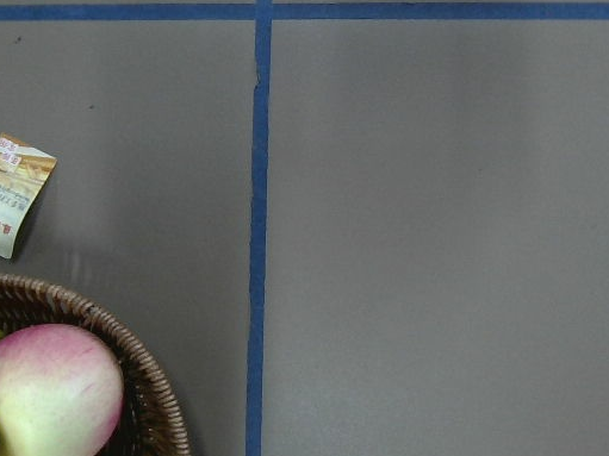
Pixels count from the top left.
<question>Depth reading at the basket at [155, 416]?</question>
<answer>approx. 333 mm</answer>
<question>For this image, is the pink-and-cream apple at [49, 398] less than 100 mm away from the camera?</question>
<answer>no</answer>
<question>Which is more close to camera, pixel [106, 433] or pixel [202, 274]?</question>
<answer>pixel [106, 433]</answer>
